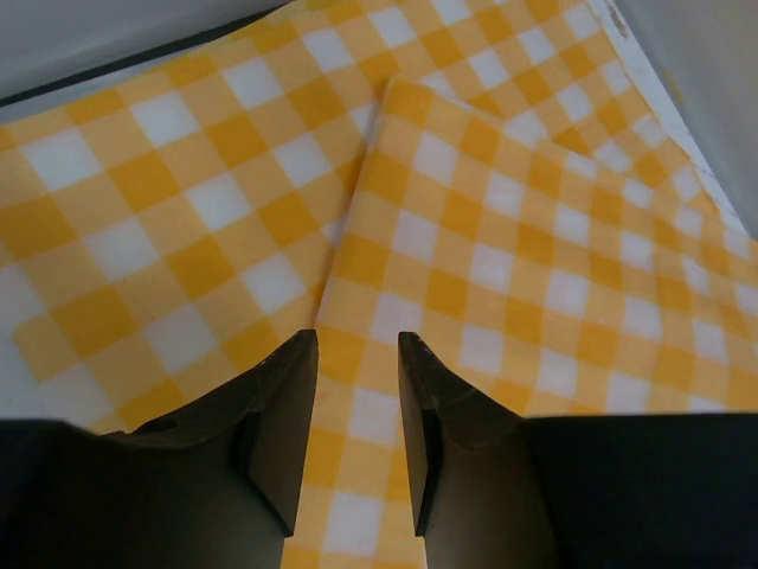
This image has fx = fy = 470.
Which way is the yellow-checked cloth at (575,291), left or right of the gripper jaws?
Right
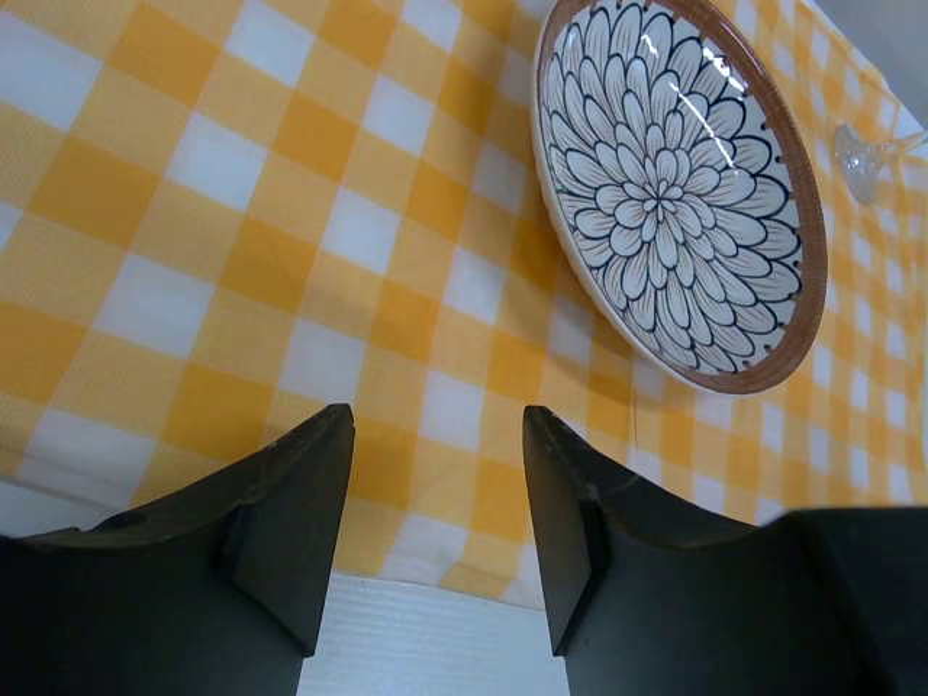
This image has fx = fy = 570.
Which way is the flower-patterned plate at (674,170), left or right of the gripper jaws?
Right
